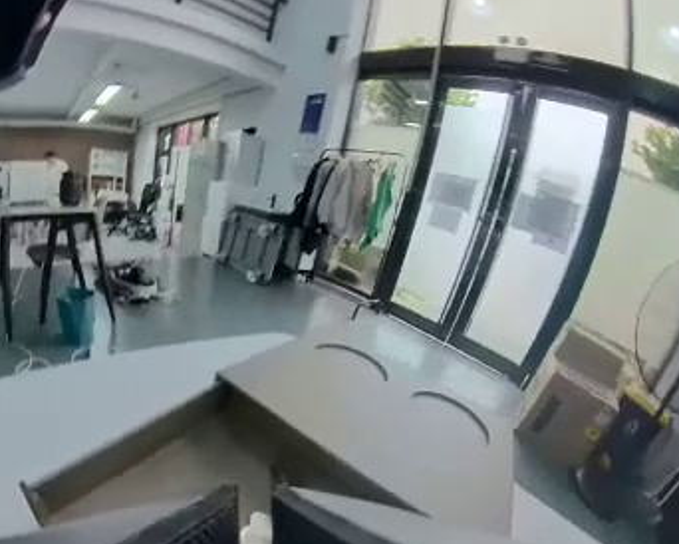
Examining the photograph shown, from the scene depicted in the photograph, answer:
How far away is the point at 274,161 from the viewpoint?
4.028m

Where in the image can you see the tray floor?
(135,475)

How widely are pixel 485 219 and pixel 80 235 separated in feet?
10.801

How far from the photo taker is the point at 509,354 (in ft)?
8.844

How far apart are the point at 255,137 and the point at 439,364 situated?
3.636 m

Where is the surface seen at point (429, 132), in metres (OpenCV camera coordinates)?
(0.961, -1.443, 3.146)

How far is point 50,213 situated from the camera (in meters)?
1.183

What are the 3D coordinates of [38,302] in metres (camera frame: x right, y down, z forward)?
(-2.195, 0.112, 1.499)

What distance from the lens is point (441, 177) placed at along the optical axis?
312.2 centimetres

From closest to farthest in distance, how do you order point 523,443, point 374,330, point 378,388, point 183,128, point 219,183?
point 378,388 → point 523,443 → point 374,330 → point 219,183 → point 183,128

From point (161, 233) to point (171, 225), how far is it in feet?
1.923

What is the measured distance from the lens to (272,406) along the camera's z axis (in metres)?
0.211

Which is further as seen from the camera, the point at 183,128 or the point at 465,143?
the point at 183,128

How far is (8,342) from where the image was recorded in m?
1.005

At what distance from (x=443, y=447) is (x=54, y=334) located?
6.867 feet

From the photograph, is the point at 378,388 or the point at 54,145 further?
the point at 54,145

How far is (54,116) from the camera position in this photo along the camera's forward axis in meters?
5.032

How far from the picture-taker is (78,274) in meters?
1.496
